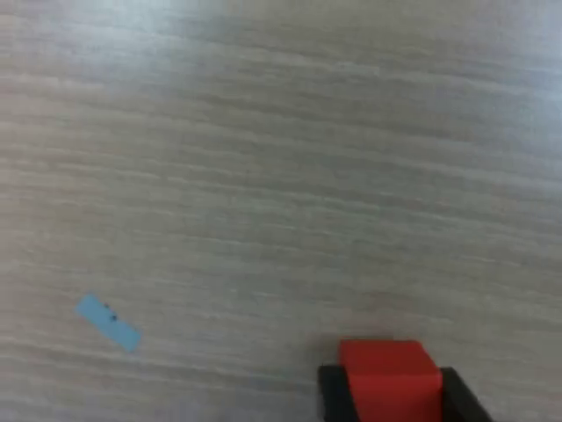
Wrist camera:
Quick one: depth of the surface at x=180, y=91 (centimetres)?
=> Looks like 16.5 cm.
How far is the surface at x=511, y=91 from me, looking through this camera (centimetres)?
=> It's 16.4 cm away.
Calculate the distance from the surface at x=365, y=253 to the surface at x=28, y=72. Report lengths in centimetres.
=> roughly 11.8 cm
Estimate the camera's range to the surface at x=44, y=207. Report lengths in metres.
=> Around 0.172 m.
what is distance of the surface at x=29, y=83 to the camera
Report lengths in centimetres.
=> Approximately 16.5 cm.
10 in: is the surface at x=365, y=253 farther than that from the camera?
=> No.
